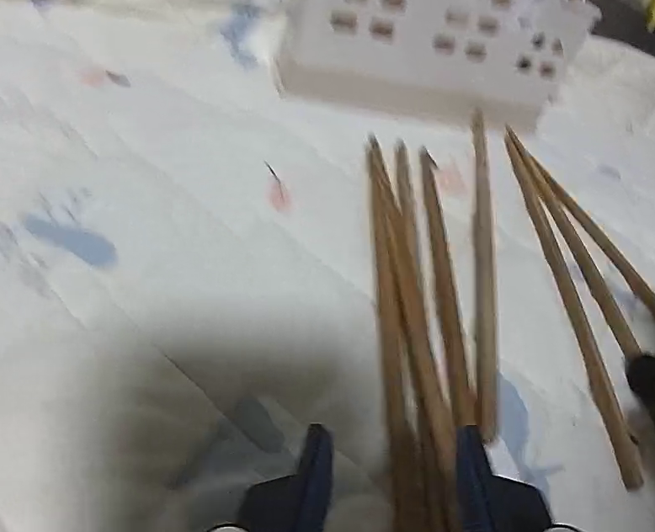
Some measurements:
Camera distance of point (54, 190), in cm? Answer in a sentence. The distance from the camera to point (54, 190) is 20.4 cm.
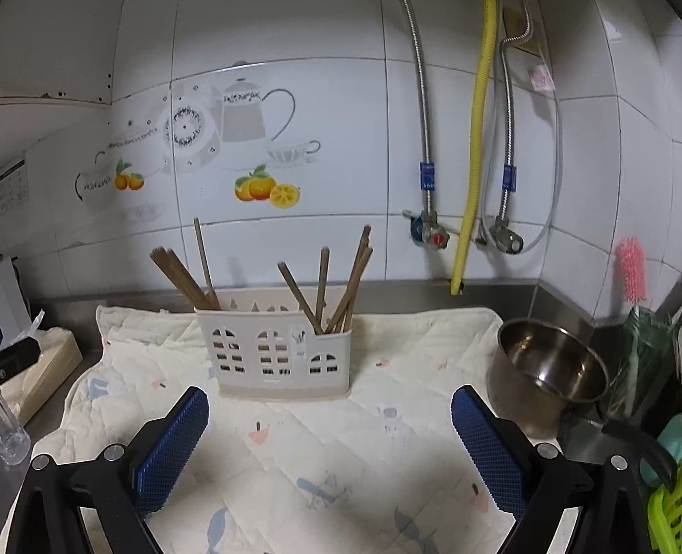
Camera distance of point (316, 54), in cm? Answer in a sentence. The distance from the camera to point (316, 54) is 36.0 cm.
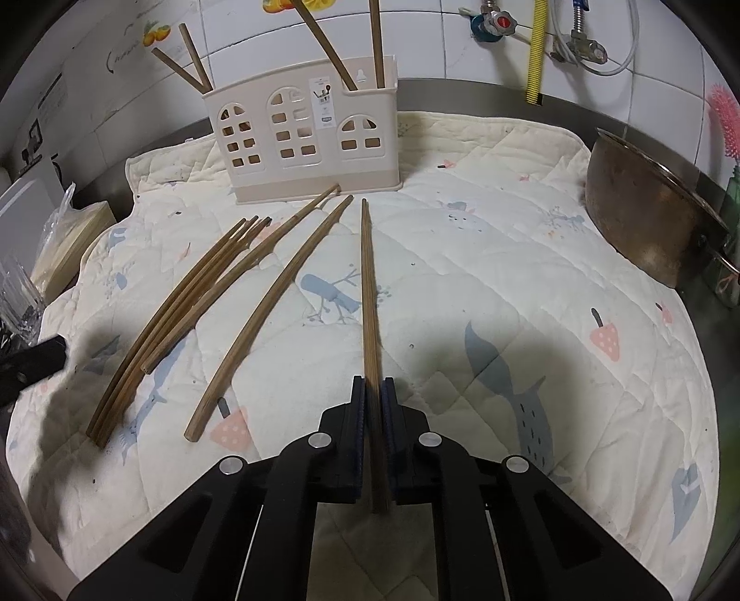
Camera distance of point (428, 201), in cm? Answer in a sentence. The distance from the camera to point (428, 201) is 24.8 cm.
